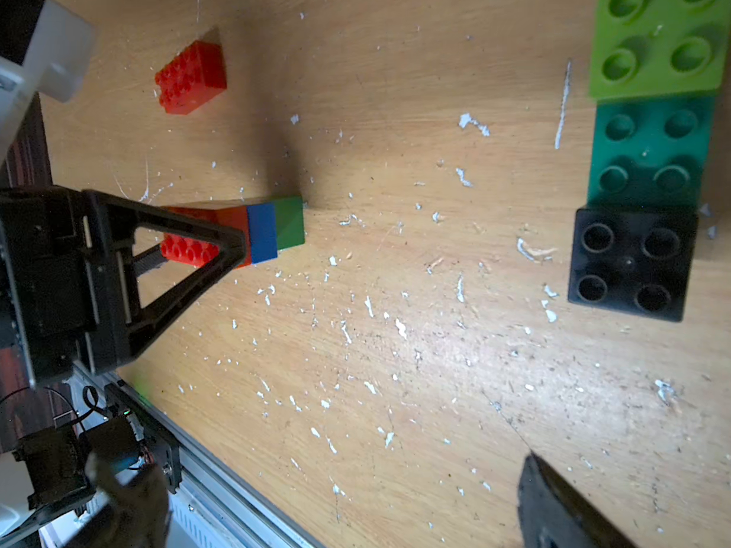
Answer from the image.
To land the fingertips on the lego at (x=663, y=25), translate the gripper 91 mm right, 92 mm up and 64 mm forward.
